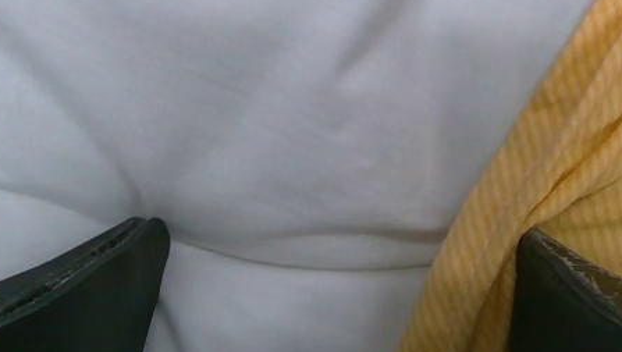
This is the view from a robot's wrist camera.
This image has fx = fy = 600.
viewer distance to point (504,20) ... 131 mm
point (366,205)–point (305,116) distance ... 24 mm
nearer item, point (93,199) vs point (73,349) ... point (73,349)
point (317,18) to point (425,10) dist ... 24 mm
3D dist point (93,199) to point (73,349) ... 47 mm
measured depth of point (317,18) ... 134 mm
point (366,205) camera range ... 139 mm
